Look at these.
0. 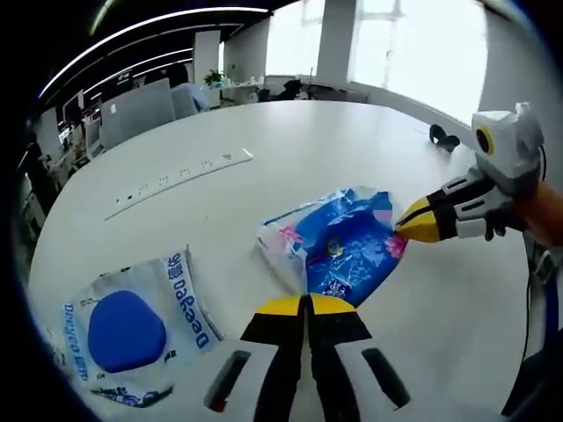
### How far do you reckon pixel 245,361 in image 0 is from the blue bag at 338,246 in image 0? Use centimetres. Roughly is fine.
12 cm

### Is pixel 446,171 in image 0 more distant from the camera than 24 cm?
yes

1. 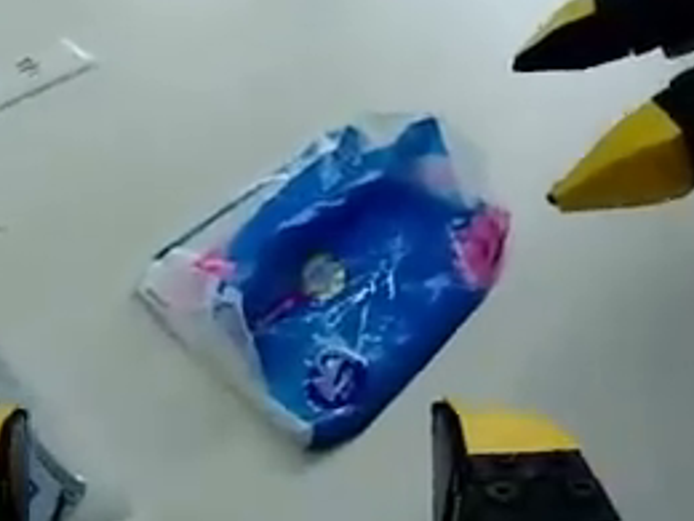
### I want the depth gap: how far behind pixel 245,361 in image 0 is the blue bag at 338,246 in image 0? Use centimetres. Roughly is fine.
10 cm

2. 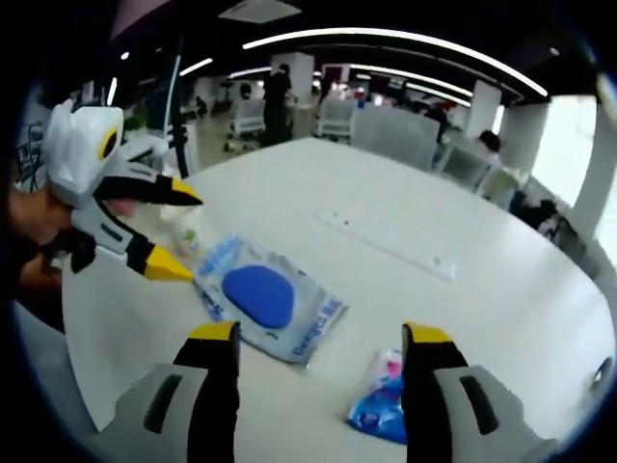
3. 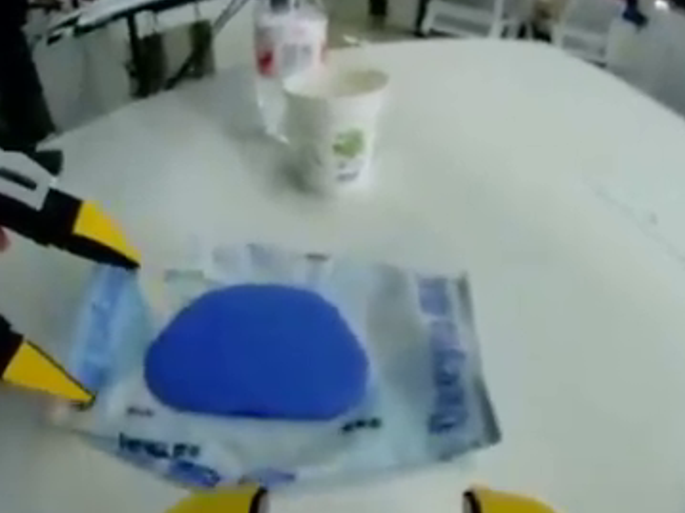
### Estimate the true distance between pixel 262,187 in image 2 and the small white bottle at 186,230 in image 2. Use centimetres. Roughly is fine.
27 cm

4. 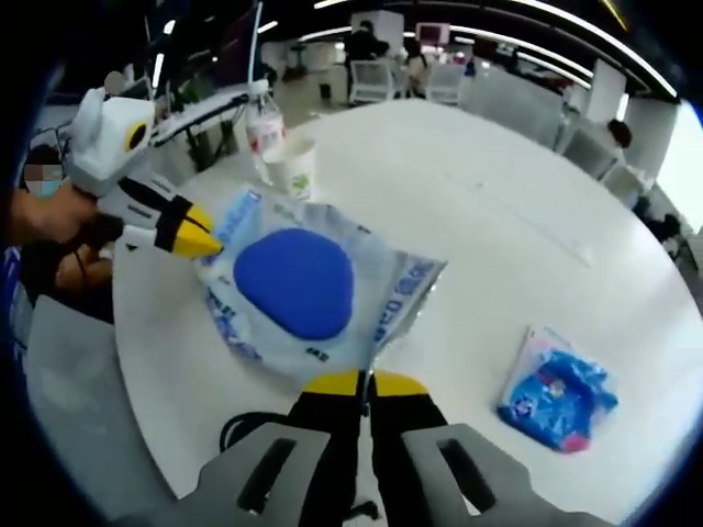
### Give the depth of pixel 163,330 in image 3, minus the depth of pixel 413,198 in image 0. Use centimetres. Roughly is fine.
-7 cm

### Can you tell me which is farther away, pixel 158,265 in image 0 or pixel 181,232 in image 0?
pixel 181,232 in image 0

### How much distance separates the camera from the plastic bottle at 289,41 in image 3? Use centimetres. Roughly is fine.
29 cm

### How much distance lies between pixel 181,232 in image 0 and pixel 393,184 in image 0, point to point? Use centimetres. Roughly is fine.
32 cm

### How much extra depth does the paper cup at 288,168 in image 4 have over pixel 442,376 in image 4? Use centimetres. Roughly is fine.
8 cm

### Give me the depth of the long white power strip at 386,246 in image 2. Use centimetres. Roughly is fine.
36 cm

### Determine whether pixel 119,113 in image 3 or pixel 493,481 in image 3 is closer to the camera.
pixel 493,481 in image 3

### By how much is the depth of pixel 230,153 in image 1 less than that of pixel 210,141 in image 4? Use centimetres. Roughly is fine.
103 cm

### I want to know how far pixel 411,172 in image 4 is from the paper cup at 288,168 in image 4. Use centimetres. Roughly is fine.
21 cm

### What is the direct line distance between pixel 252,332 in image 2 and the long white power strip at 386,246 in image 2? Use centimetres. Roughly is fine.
27 cm

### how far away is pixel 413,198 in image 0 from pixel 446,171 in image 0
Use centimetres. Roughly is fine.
27 cm

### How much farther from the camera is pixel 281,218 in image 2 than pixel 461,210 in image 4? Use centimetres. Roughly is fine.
10 cm

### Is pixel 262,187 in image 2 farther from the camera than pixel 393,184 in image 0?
yes

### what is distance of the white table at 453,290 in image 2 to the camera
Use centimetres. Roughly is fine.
29 cm

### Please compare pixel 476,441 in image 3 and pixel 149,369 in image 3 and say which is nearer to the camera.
pixel 476,441 in image 3

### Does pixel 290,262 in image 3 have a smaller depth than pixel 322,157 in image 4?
yes

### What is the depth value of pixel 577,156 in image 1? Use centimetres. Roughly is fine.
31 cm

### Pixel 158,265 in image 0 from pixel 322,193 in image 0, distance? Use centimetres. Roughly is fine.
21 cm

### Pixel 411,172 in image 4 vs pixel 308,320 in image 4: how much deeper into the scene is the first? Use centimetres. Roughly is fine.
22 cm

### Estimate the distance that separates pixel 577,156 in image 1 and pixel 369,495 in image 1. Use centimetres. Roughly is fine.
22 cm

